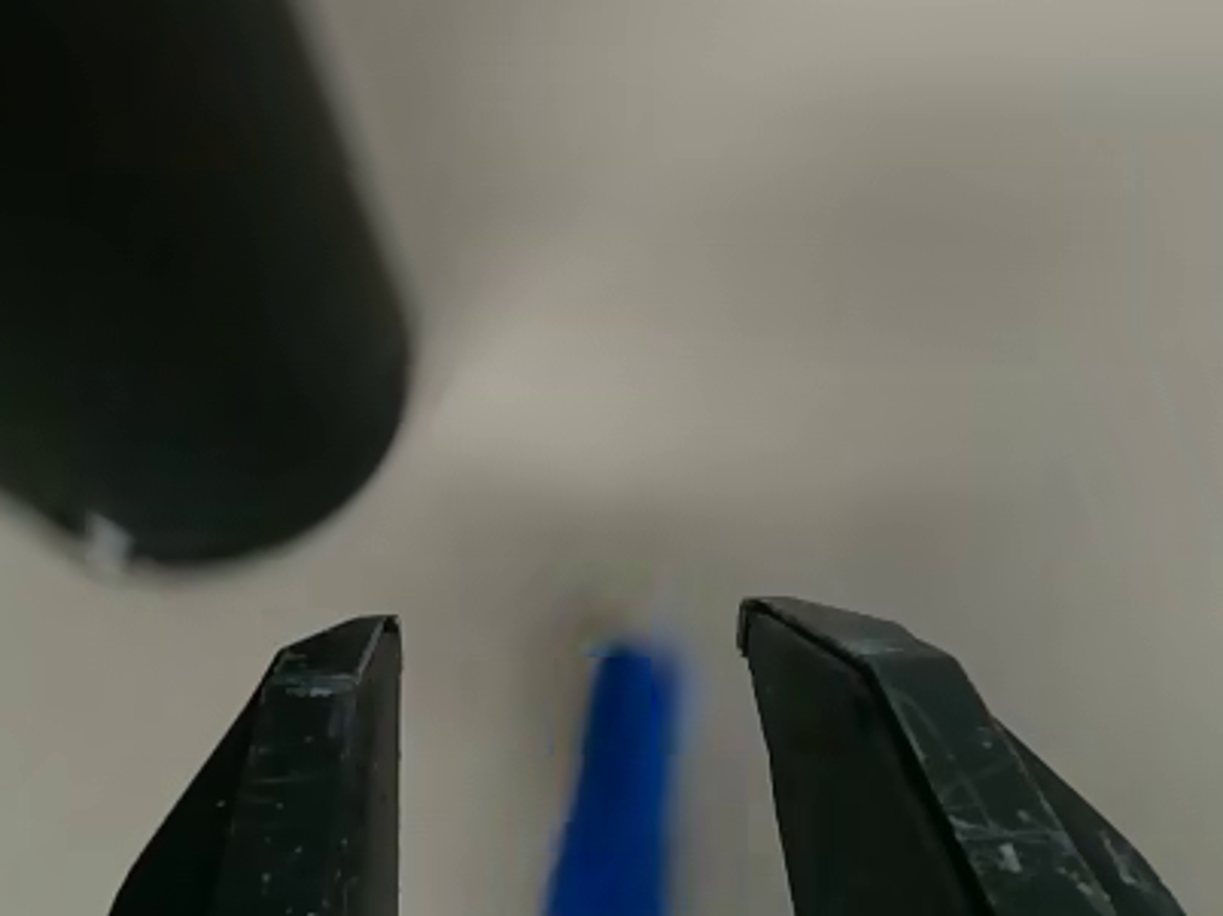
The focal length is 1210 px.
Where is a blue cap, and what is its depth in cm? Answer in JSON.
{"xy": [622, 792], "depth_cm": 12.9}
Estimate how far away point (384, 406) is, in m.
0.151
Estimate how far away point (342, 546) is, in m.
0.151
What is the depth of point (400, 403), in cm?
15.4
